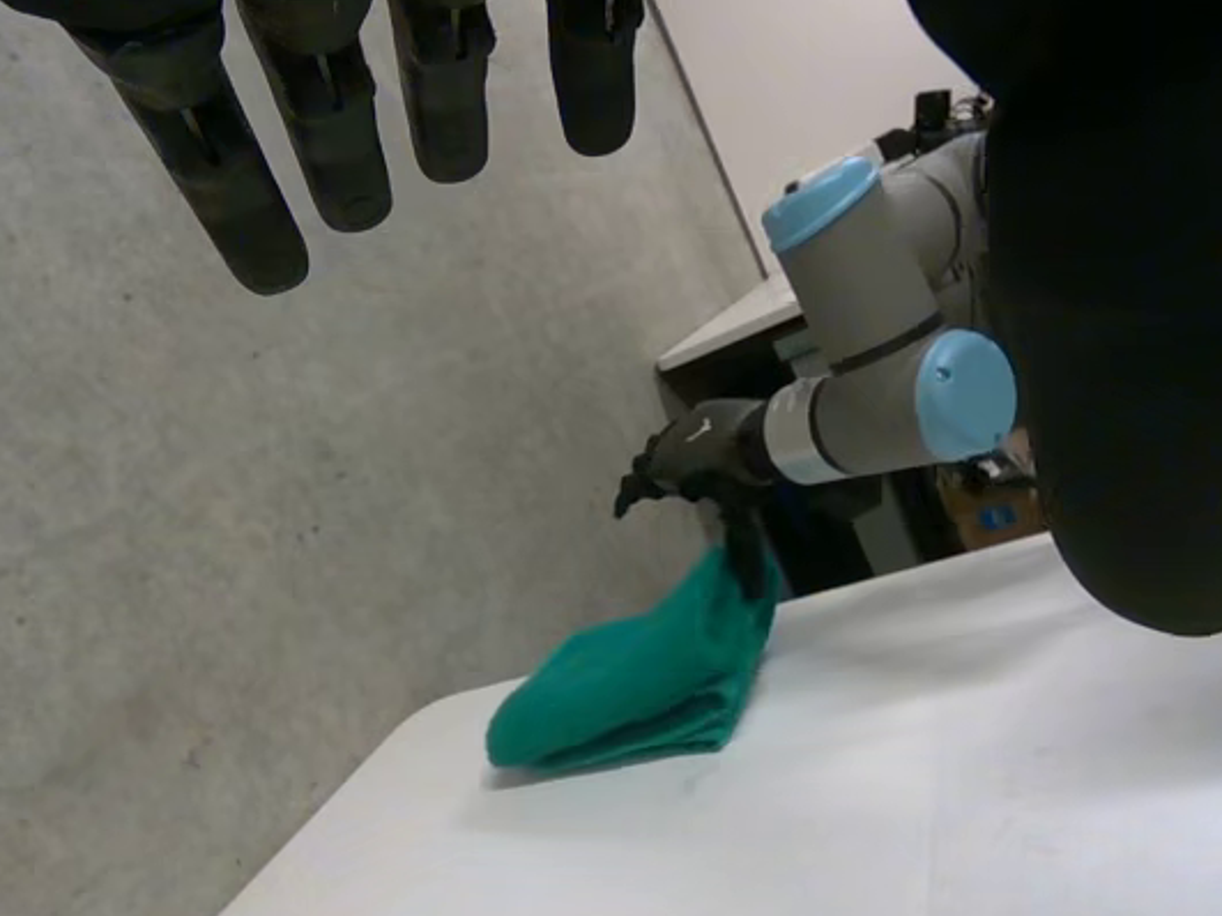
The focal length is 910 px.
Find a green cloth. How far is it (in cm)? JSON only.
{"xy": [650, 684], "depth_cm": 57.8}
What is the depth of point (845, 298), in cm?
48.4
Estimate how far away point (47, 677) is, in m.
0.625
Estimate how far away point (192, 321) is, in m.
0.827
